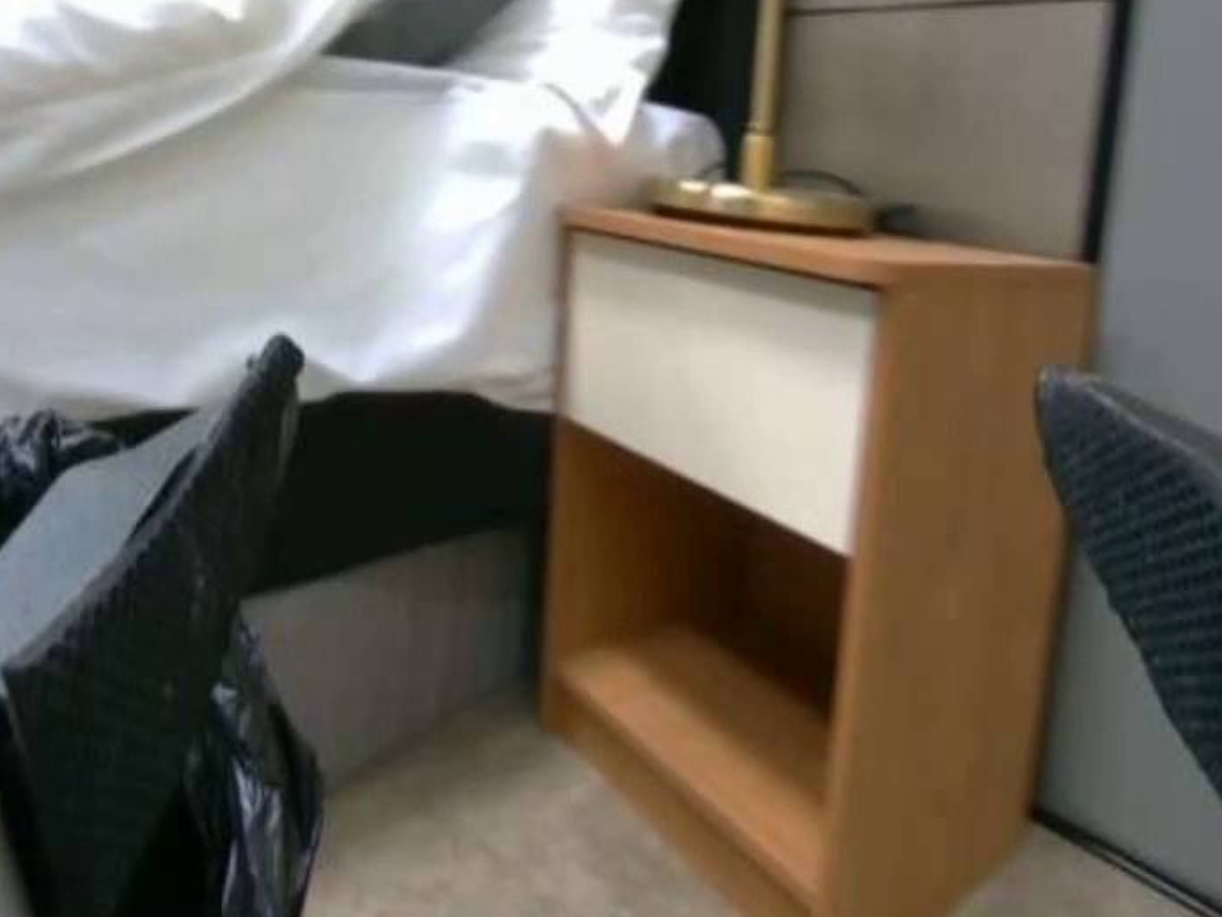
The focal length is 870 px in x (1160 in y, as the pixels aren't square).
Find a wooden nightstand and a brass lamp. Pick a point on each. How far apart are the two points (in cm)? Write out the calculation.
Wooden nightstand: at (802, 589), depth ≈ 97.5 cm
Brass lamp: at (749, 199), depth ≈ 72.7 cm
Difference in the image plane ≈ 30.3 cm
Depth difference = 97.5 - 72.7 = 24.8 cm
Distance = √(difference in the image plane² + depth difference²) = √(30.3² + 24.8²) = 39.2 cm
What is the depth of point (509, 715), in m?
0.936
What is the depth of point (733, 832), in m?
0.701
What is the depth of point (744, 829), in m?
0.693
